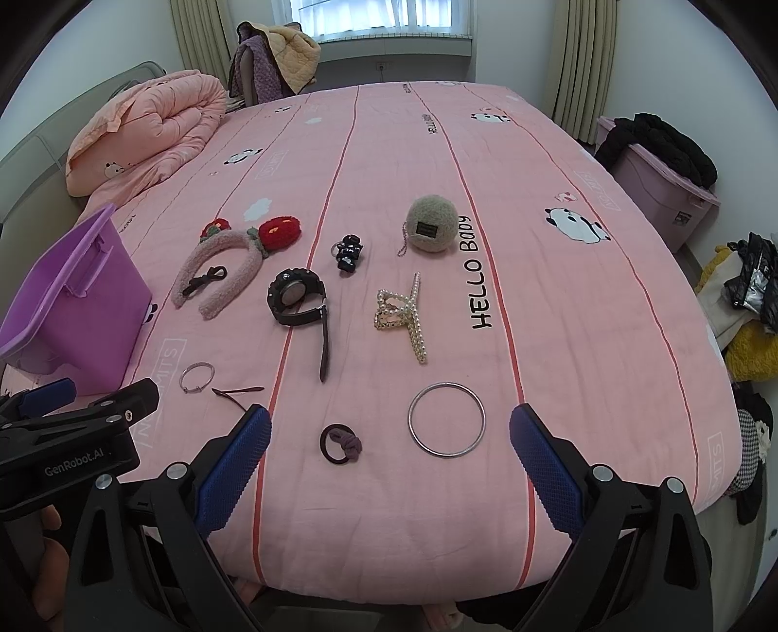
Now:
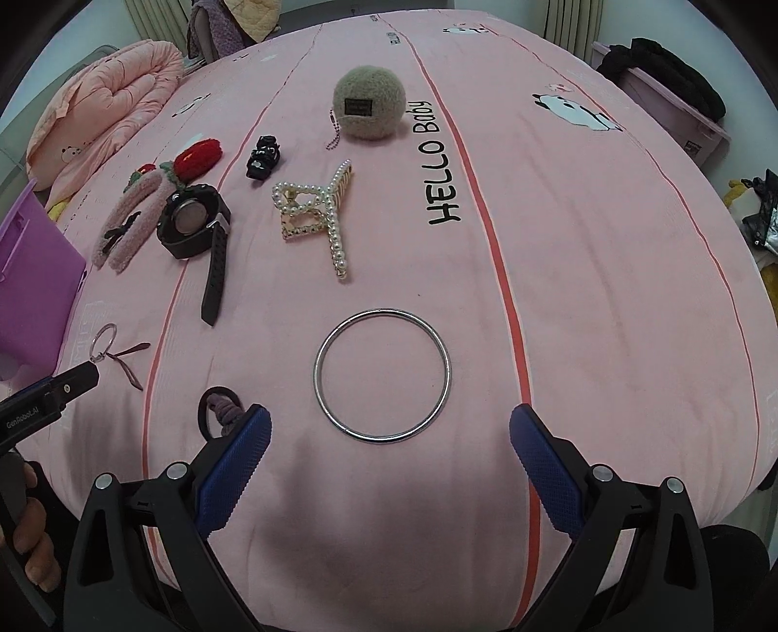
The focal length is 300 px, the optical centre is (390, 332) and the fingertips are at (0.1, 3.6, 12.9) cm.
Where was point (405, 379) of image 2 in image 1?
[460, 424]
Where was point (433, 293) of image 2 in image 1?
[474, 375]
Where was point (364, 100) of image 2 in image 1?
[432, 226]
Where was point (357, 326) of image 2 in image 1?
[432, 392]
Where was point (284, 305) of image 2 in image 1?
[382, 375]
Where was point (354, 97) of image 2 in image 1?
[425, 222]
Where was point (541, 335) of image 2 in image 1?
[535, 400]
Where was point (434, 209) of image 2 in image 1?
[475, 317]
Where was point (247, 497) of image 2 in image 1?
[359, 494]
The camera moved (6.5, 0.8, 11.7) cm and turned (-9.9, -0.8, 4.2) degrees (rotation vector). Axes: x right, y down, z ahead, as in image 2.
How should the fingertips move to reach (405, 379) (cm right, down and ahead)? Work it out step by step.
Match in image 1: (460, 424)
Lens distortion: too large to triangulate
Depth by eye ~ 15.4 cm
Right of the camera = (x - centre x) * depth / focal length = (405 - 390) * 15.4 / 300 = 0.8 cm
Down from the camera = (y - centre y) * depth / focal length = (379 - 332) * 15.4 / 300 = 2.4 cm
From the fingertips = (right, down, depth) - fingertips = (0.8, 2.4, 15.4) - (0.1, 3.6, 12.9) = (0.7, -1.2, 2.5) cm
Is that point where the fingertips would close? no
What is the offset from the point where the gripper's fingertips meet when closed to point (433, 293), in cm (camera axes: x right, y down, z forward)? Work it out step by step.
Match in image 1: (474, 375)
Lens distortion: too large to triangulate
Depth by eye ~ 17.2 cm
Right of the camera = (x - centre x) * depth / focal length = (433 - 390) * 17.2 / 300 = 2.5 cm
Down from the camera = (y - centre y) * depth / focal length = (293 - 332) * 17.2 / 300 = -2.2 cm
From the fingertips = (right, down, depth) - fingertips = (2.5, -2.2, 17.2) - (0.1, 3.6, 12.9) = (2.4, -5.8, 4.3) cm
Is that point where the fingertips would close? no
